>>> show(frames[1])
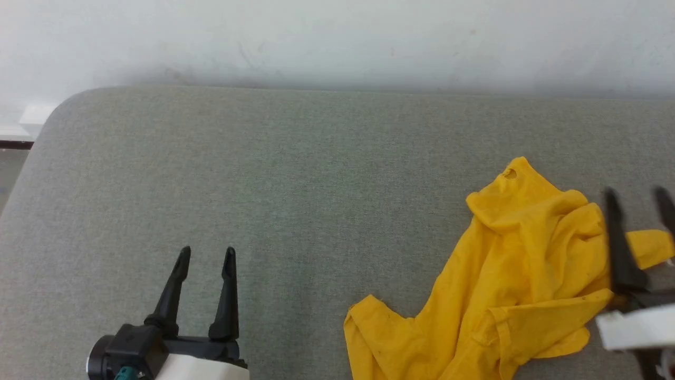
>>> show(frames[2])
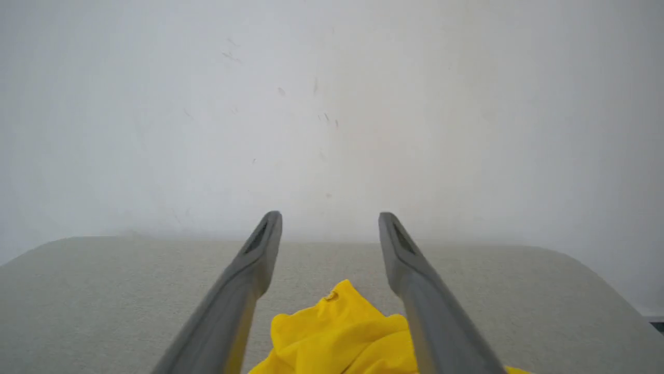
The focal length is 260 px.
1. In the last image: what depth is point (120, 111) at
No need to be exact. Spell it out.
Fifty-five centimetres.
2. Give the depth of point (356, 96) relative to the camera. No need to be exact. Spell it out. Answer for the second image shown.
Forty-four centimetres.
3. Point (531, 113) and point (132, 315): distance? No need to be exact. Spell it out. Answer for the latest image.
Sixty-five centimetres.
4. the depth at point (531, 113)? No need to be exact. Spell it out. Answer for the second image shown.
Forty centimetres.
